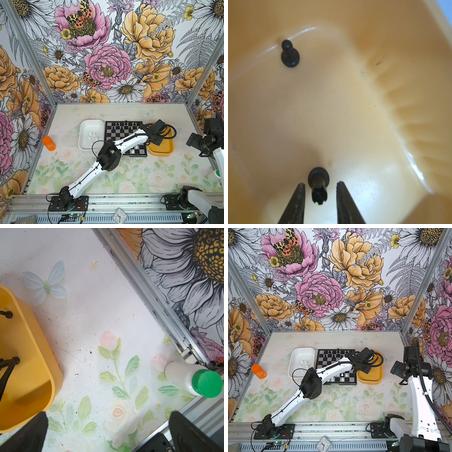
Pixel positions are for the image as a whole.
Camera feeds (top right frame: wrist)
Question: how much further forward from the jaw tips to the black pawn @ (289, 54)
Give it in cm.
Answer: 5.9

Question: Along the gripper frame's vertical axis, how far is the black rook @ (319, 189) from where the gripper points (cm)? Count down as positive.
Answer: -0.4

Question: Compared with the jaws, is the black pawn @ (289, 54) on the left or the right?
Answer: left

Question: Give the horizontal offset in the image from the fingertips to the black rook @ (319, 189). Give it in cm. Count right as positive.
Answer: -0.1

